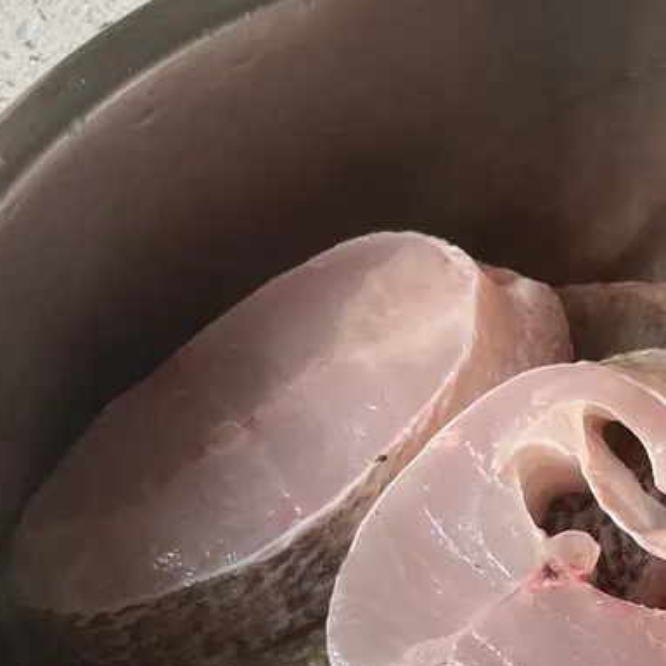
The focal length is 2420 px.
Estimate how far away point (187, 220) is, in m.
0.371
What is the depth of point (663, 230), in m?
0.399
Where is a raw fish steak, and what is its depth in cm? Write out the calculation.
Position in the image: (263, 457)
Edge pixels: (45, 633), (512, 275)
Size in the image = sqrt((512 - 45)^2 + (633 - 275)^2) = 588 px
Actual size: about 9.0 cm
Depth = focal length * actual size / size in the image = 2420 * 9.0 / 588 = 37.0 cm
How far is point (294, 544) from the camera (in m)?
0.363
